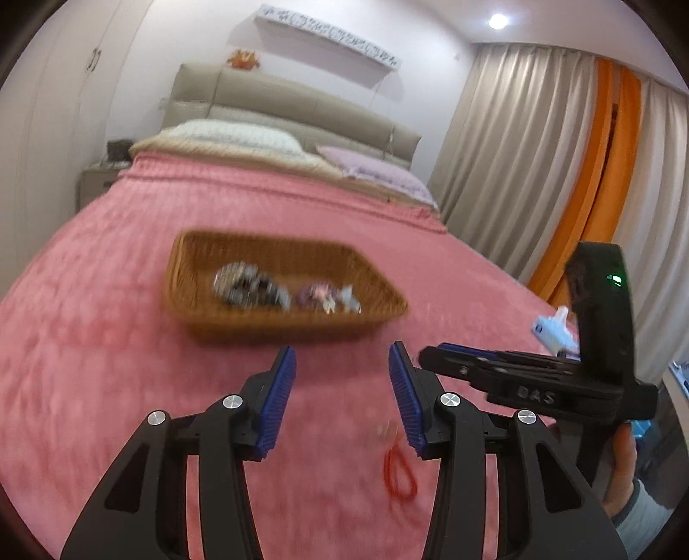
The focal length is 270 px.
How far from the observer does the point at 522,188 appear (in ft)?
5.055

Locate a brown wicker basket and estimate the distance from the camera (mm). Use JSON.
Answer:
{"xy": [207, 302], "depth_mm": 291}

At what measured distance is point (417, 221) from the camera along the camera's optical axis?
1.339 m

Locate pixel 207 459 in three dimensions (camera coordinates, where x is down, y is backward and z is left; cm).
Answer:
(4.4, -4.9, 3.4)

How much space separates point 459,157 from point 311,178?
1.675 metres

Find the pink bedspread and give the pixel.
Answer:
(108, 345)

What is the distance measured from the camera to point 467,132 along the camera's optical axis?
196.2 cm

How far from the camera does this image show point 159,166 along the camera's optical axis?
73.6 centimetres

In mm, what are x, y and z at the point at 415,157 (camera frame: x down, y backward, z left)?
(-1190, -2209, -661)

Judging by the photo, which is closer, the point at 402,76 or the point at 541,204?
the point at 541,204

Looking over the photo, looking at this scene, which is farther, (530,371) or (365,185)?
(365,185)

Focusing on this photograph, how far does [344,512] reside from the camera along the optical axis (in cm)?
14.5

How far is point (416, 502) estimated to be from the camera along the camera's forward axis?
16.3cm

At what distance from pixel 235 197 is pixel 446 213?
2061 mm

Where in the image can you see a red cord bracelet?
(401,474)

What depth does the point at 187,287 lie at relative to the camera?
0.265m

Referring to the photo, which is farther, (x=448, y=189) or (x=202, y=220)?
(x=448, y=189)

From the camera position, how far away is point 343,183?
4.104 feet

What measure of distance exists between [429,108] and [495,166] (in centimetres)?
82.8

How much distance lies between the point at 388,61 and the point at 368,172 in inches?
46.28
